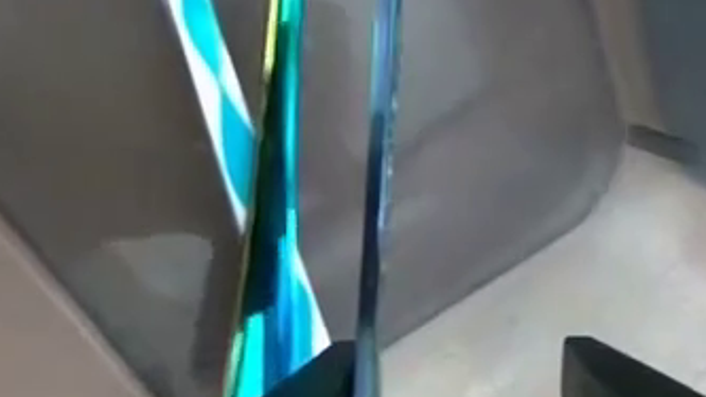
How much farther from the viewer is the grey bin located at x=431, y=128 than the spot at pixel x=51, y=287?
A: 4.7 cm
B: 2.1 cm
C: 0.4 cm
D: 1.0 cm
-> B
Which of the spot at pixel x=465, y=213 and the spot at pixel x=104, y=228 is the camera farther from?
A: the spot at pixel x=104, y=228
B: the spot at pixel x=465, y=213
-> B
From the viewpoint of this shot, is the glossy packet located at x=266, y=170 under 20 cm away?
A: No
B: Yes
-> B
how far the grey bin located at x=431, y=128 from the spot at pixel x=465, y=213
A: 10.4 cm
B: 2.3 cm
C: 1.1 cm
D: 4.9 cm
-> B
Tell me how far into the scene the spot at pixel x=325, y=372 sits, measured from the camera.
A: 5.7 cm
B: 9.0 cm
-> B
I'm checking: the spot at pixel x=556, y=296 further than 10 cm from the camera?
A: Yes
B: No
-> A
From the camera, how far is the spot at pixel x=641, y=28?
A: 15.1 cm
B: 9.7 cm
C: 6.3 cm
D: 23.4 cm
-> A
From this vantage point, how far off is the spot at pixel x=651, y=22?
A: 15.2 cm
B: 9.6 cm
-> A
